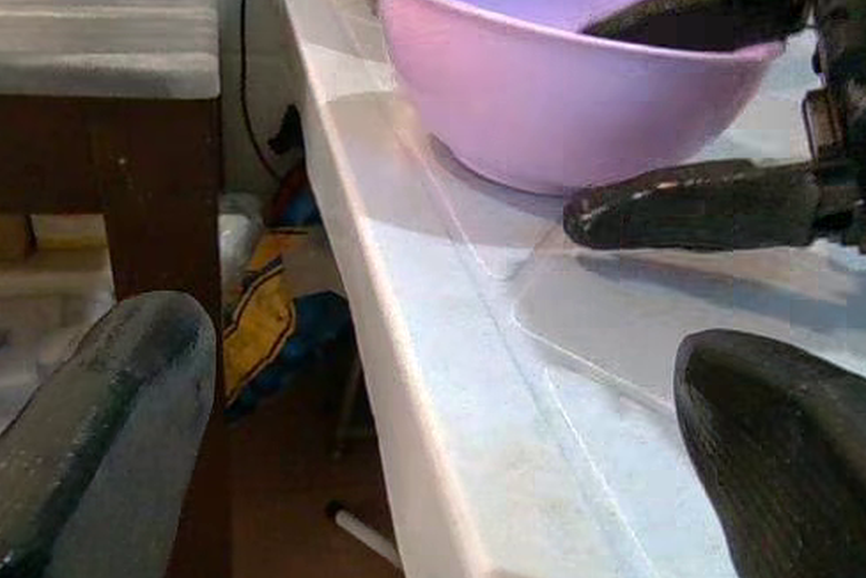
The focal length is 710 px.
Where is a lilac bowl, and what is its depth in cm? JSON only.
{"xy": [548, 109], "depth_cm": 21.3}
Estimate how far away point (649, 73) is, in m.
0.195
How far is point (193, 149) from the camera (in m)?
0.369
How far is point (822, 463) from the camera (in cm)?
6.9
